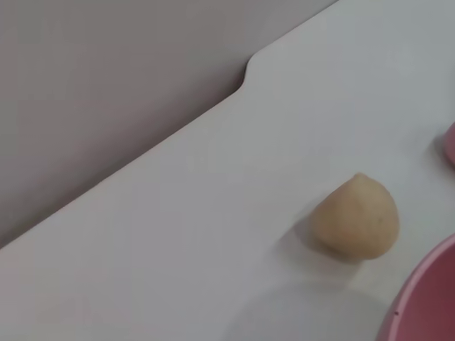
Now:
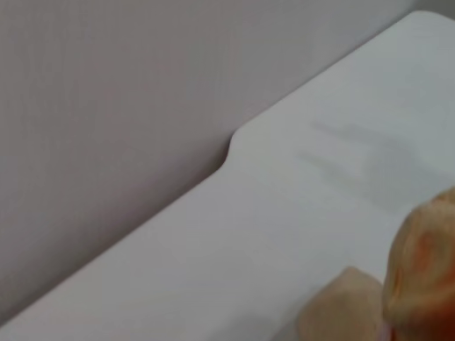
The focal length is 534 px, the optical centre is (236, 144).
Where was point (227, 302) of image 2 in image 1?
[248, 203]
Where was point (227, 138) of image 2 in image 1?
[244, 63]
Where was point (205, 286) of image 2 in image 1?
[228, 189]
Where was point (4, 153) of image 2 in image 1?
[63, 60]
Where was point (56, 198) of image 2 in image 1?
[100, 106]
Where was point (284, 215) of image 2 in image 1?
[296, 132]
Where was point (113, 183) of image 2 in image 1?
[146, 97]
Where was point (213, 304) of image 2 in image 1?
[236, 204]
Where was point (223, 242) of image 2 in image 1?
[243, 153]
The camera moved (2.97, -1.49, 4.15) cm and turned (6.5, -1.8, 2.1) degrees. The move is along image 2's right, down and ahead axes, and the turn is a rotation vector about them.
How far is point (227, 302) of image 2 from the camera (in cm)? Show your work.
Same point in image 1: (248, 203)
Lens distortion: small
Corrected for the turn = (248, 203) rotated by (-6.5, 1.8, -2.1) degrees = (269, 265)
Shift in x = 269 - 227 = 42 px
Pixels from centre = 269 - 236 = 33 px
Depth = (focal length * move right - pixels from centre * move ahead) / shift = (534 * 2.97 - 33 * 4.15) / 42 = (1585.98 - 136.95) / 42 = 1449.03 / 42 = 34.5 cm
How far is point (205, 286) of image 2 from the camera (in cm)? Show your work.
Same point in image 1: (228, 189)
Lens distortion: small
Corrected for the turn = (228, 189) rotated by (-6.5, 1.8, -2.1) degrees = (248, 251)
Shift in x = 248 - 205 = 43 px
Pixels from centre = 248 - 236 = 12 px
Depth = (focal length * move right - pixels from centre * move ahead) / shift = (534 * 2.97 - 12 * 4.15) / 43 = (1585.98 - 49.8) / 43 = 1536.18 / 43 = 35.7 cm
